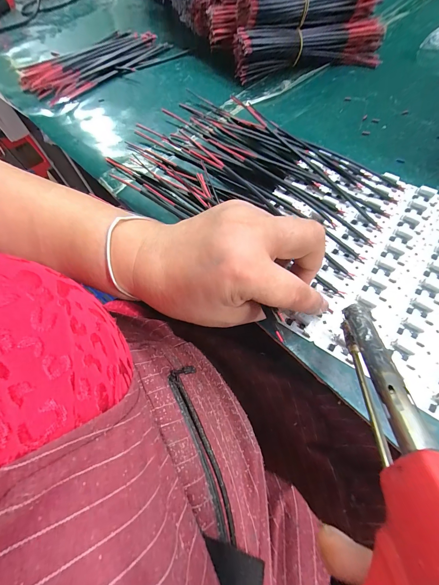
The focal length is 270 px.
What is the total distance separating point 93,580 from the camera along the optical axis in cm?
9.0

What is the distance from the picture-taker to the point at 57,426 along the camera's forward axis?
108 millimetres

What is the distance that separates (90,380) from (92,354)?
0.01 metres

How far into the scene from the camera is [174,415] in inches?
7.69

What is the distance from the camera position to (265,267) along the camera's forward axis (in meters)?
0.15

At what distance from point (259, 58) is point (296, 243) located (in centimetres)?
33.9

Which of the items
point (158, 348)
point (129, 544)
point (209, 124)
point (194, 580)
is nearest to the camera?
point (129, 544)

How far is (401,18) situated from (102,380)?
2.221ft

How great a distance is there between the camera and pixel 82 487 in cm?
10.2

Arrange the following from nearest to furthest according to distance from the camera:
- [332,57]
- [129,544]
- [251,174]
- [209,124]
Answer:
[129,544] < [251,174] < [209,124] < [332,57]

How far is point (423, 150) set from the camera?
289mm

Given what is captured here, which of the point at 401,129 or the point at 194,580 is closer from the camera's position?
the point at 194,580

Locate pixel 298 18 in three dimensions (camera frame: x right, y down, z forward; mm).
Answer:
(99, -345, 338)

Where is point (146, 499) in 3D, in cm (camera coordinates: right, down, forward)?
(-3.3, 9.4, 12.3)

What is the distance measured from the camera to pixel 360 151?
29.8 centimetres

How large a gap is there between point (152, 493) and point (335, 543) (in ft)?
0.27

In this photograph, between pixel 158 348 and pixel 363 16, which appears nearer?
pixel 158 348

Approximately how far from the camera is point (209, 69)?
1.283 feet

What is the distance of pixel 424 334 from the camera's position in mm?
198

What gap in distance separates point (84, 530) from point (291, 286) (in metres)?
0.14

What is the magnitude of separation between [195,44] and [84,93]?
7.34 inches

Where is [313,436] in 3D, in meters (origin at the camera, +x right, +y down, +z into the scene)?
(0.097, 0.149, 0.278)

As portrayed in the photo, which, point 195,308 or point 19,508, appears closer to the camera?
point 19,508
